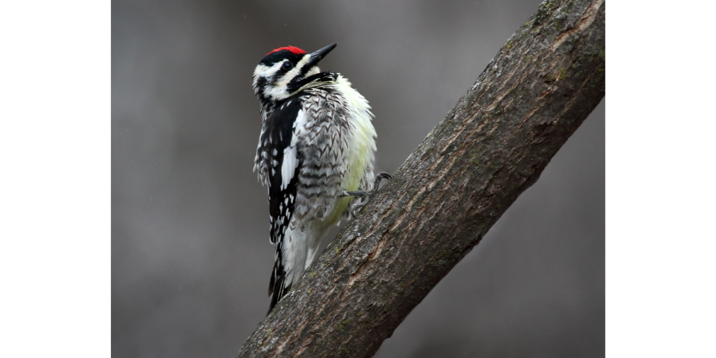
How wide is the woodpecker located at [308, 155] where the fingers would close on it, in cm? Tell me briefly.
I'd put it at 7.5 cm.
How far away does the woodpecker located at [308, 155] sit from the point where this was shot, in cm? Tell me briefly.
Roughly 36.3 cm.
